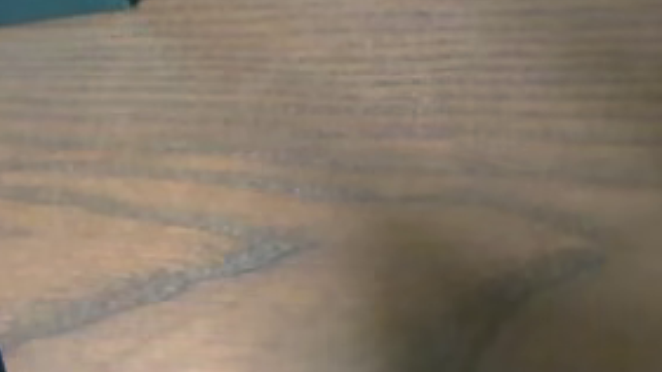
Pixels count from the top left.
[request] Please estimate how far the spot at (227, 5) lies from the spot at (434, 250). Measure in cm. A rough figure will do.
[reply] 11
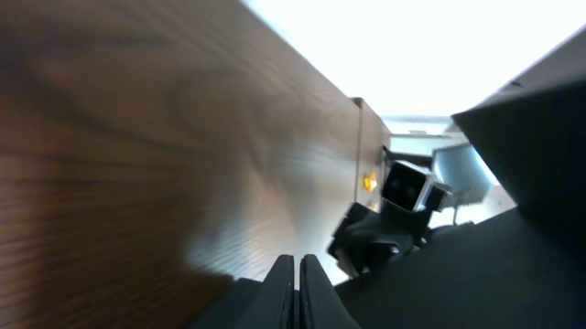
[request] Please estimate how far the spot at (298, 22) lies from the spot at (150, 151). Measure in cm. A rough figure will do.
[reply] 26
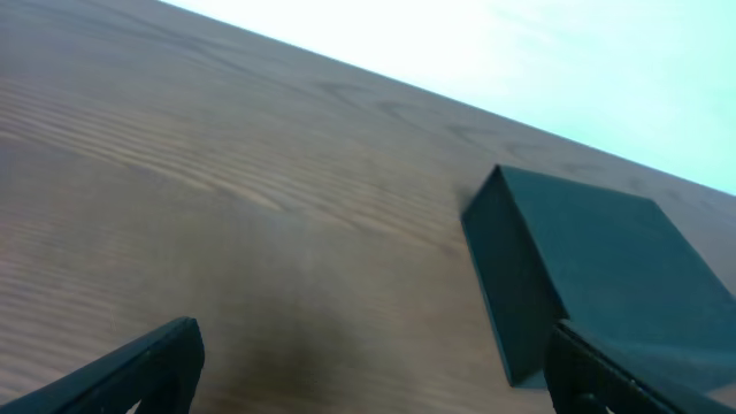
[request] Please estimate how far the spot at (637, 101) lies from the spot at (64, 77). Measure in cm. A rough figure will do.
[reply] 83
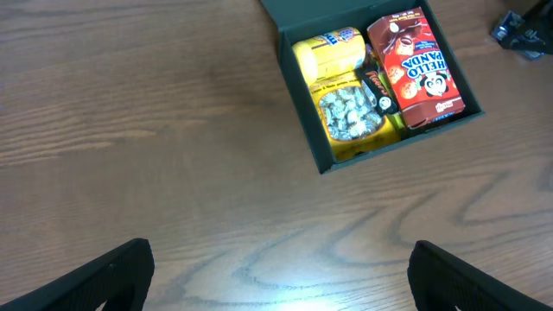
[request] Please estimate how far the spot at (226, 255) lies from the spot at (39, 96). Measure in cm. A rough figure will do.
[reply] 36
